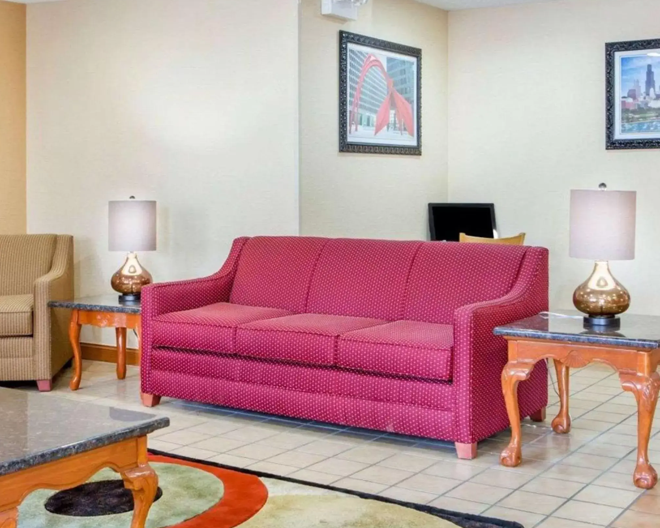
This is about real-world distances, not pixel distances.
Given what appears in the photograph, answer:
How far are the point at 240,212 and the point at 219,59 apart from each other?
3.21 ft

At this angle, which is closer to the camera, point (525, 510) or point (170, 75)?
point (525, 510)

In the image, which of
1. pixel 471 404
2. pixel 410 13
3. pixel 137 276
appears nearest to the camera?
pixel 471 404

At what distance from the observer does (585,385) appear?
576cm

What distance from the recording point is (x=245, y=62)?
5869mm

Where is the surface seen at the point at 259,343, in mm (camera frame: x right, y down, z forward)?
(-351, 393, 4729)

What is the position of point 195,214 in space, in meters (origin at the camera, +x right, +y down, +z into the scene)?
(-0.88, -0.32, 6.17)

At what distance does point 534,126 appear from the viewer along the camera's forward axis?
696 centimetres

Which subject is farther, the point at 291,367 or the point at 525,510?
the point at 291,367

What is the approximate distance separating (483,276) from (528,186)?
2.47 metres

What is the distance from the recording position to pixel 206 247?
242 inches

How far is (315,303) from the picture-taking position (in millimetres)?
5224

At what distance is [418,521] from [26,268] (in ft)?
12.6

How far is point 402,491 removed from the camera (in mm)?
3722

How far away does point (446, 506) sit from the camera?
3.54 metres

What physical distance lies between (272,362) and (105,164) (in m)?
2.52

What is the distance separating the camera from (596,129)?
6.70 m

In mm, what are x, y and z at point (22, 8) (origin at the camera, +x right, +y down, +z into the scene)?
(-2225, -1842, 6801)

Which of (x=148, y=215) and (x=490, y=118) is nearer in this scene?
(x=148, y=215)

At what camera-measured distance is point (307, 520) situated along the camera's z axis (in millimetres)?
3345

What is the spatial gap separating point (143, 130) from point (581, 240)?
3338mm

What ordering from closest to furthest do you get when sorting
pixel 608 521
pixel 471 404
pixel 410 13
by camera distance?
pixel 608 521, pixel 471 404, pixel 410 13

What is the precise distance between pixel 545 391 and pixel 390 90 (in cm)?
261
